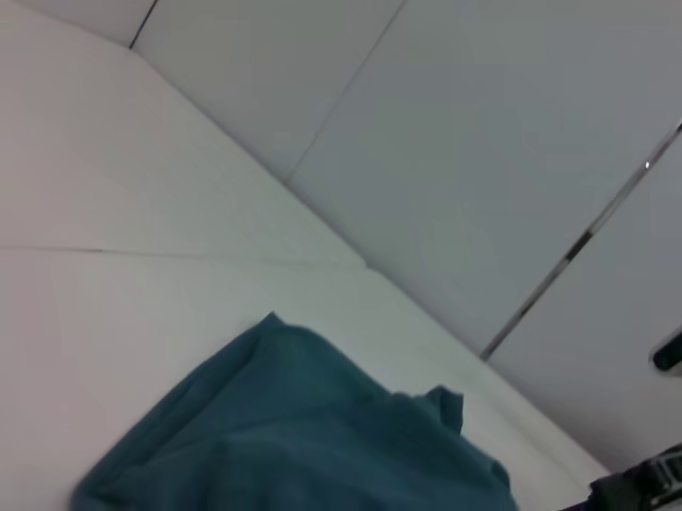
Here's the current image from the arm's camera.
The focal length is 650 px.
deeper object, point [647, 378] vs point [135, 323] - point [647, 378]
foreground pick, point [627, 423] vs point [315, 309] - point [315, 309]
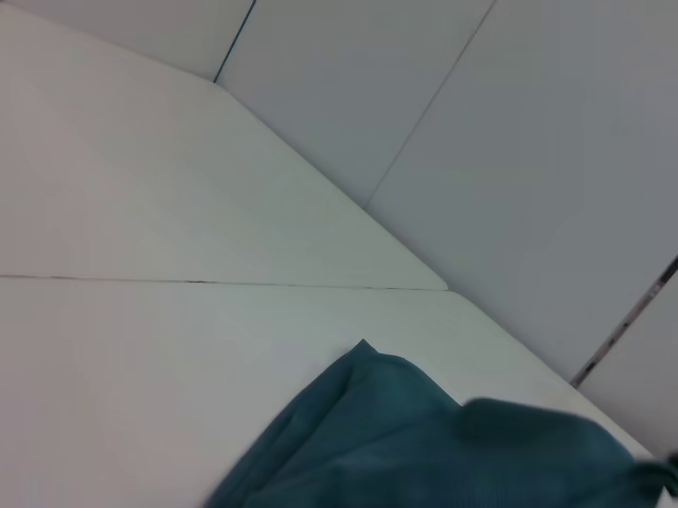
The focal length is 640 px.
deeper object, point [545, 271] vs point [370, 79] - point [370, 79]
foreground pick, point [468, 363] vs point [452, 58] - point [468, 363]
